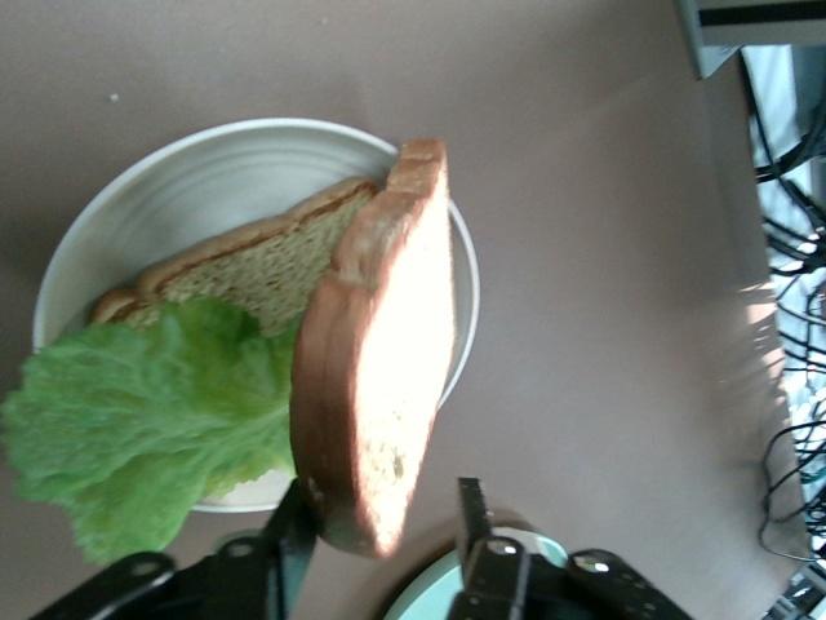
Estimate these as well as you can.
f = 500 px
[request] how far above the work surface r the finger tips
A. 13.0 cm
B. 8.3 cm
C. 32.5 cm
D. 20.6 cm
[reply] A
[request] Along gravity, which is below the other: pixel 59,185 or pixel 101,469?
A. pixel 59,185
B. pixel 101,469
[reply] A
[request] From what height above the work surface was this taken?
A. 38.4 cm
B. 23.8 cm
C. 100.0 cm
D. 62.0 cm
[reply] B
